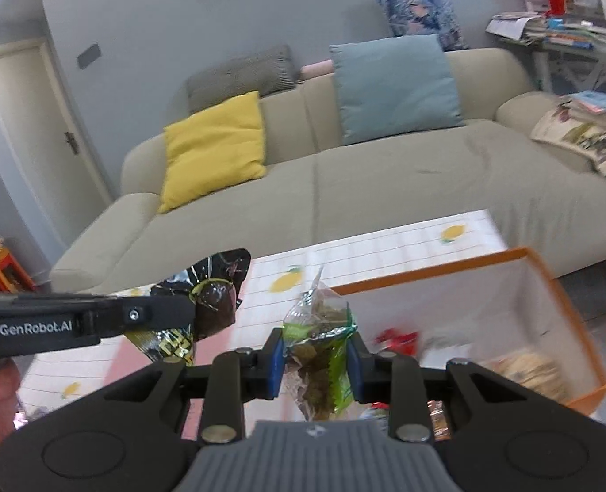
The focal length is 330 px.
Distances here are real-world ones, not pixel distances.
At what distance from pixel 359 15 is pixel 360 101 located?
0.500 meters

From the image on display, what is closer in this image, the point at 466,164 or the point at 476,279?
the point at 476,279

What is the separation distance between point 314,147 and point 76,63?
4.856 feet

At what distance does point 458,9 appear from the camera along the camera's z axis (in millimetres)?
1101

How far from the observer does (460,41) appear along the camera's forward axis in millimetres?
1137

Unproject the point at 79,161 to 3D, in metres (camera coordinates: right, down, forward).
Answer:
(-2.198, -0.852, 2.640)

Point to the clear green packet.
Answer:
(319, 351)

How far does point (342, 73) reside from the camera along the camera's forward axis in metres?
1.125

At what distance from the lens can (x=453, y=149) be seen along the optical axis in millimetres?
868

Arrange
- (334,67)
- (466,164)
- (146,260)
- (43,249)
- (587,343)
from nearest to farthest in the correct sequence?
(587,343)
(466,164)
(146,260)
(334,67)
(43,249)

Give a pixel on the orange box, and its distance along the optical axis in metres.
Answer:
(559, 297), 0.275 metres

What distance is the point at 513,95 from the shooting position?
108.5cm

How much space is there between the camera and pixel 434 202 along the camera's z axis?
709mm

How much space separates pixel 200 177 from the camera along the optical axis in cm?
116.5

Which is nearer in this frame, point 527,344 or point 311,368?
point 311,368

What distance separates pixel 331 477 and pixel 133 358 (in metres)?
0.678

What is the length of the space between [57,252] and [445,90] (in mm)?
2815

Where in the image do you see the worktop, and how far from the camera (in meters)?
[379,249], 0.634 meters

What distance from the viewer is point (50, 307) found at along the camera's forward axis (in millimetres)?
90

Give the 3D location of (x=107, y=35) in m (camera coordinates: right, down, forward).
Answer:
(-1.046, -1.125, 1.259)
